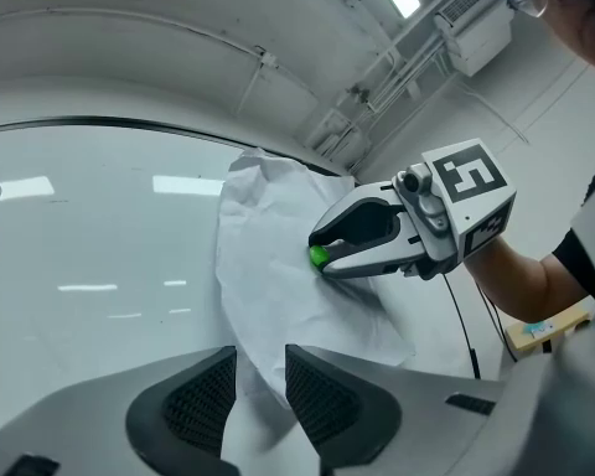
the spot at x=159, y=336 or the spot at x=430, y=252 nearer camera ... the spot at x=159, y=336
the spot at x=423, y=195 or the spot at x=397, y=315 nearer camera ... the spot at x=423, y=195
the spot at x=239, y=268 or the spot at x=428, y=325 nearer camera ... the spot at x=239, y=268
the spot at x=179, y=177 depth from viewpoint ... 161 mm
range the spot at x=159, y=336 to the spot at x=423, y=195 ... 250 mm
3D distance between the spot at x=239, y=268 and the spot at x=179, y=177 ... 113 mm
